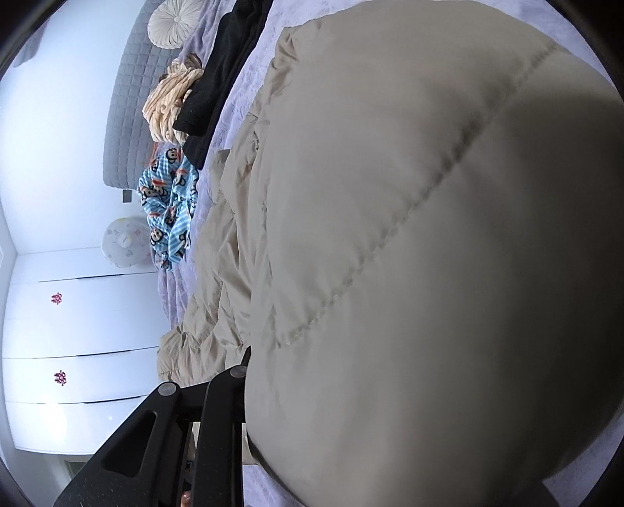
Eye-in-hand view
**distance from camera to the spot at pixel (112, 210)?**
~151 cm

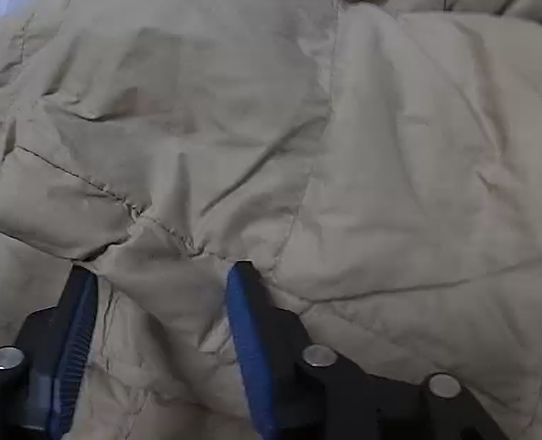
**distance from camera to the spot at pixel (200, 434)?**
~15 cm

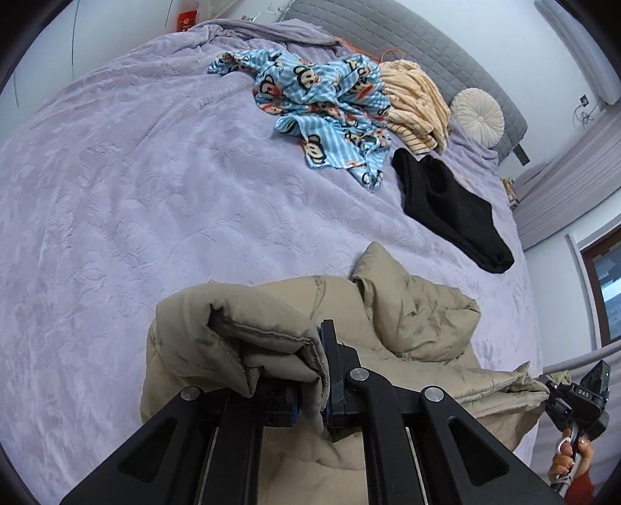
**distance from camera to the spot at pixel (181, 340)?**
~6 cm

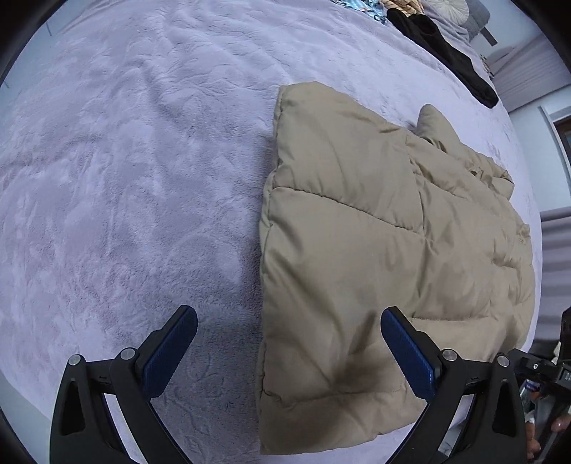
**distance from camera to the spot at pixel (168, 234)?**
~14 cm

